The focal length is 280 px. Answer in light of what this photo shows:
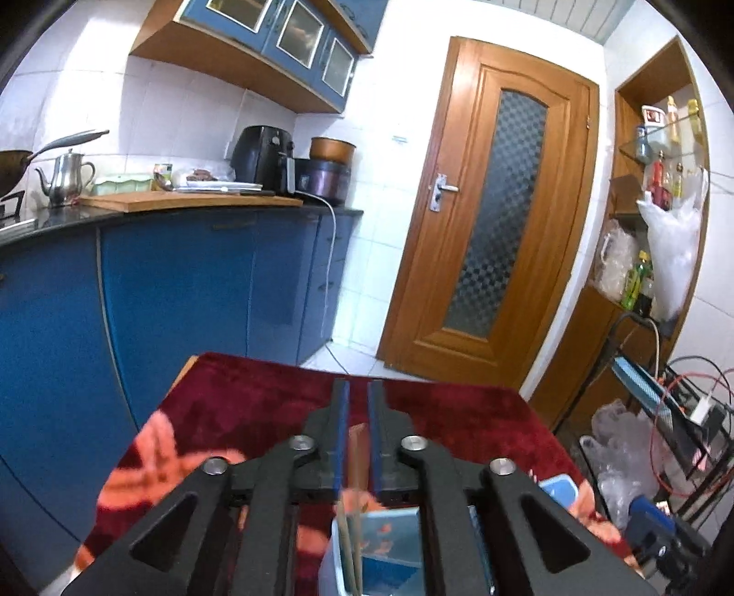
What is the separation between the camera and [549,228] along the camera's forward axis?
1096 mm

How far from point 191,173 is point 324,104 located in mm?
812

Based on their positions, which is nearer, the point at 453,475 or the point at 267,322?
the point at 453,475

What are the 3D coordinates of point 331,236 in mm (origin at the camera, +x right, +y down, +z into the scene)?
(-131, -347, 1231)

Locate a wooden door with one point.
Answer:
(496,229)

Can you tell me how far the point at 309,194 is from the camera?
118.6 centimetres

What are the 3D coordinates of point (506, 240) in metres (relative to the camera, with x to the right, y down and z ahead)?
(0.688, -0.347, 1.180)

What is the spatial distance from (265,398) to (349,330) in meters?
1.323

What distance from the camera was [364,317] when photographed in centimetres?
159.6

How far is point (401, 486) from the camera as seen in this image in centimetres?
6.4

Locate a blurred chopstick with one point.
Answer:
(357, 535)

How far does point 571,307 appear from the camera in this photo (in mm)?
1117

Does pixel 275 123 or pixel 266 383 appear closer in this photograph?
pixel 266 383

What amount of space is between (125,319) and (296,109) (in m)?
1.421

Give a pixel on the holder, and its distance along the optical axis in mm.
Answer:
[390, 541], 147 mm

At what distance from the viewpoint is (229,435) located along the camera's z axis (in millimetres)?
260

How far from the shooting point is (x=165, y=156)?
29.28 inches

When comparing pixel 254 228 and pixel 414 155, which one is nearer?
pixel 254 228

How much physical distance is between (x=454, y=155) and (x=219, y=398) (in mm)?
1288

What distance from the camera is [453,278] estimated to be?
4.251 ft
